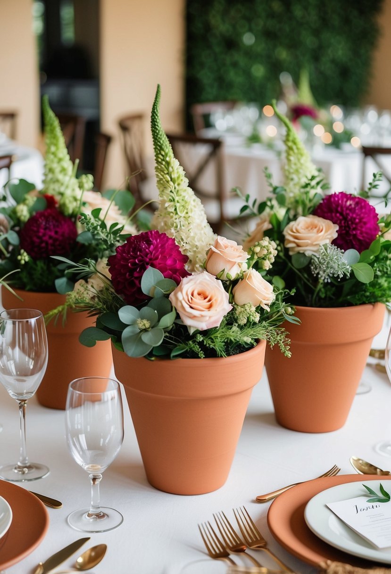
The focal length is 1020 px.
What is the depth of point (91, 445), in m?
1.109
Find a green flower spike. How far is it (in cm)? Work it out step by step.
Location: (178, 200)
Edges: (157, 87), (199, 271)
Size in pixels = √((199 - 157)² + (271 - 87)²) = 189 px
Physical size ≈ 23.1 cm
Depth = focal length × physical size / size in pixels = 1020 × 23.1 / 189 = 124.7 cm
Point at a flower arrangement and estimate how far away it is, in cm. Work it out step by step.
Location: (181, 281)
Edges: (87, 219), (289, 355)
Size in pixels = √((289 - 87)² + (355 - 219)²) = 244 px
Physical size ≈ 28.4 cm
Depth = focal length × physical size / size in pixels = 1020 × 28.4 / 244 = 118.7 cm
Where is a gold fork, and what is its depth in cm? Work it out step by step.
Location: (284, 488)
Edges: (257, 500), (340, 468)
Size in pixels = √((340 - 257)² + (500 - 468)²) = 89 px
Physical size ≈ 10.6 cm
Depth = focal length × physical size / size in pixels = 1020 × 10.6 / 89 = 121.5 cm
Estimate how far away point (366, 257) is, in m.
1.315
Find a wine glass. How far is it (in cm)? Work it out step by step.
Location: (94, 443)
Edges: (94, 376), (95, 531)
Size in pixels = √((95 - 94)² + (531 - 376)²) = 155 px
Physical size ≈ 17.0 cm
Depth = focal length × physical size / size in pixels = 1020 × 17.0 / 155 = 111.9 cm
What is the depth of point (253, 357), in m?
1.180
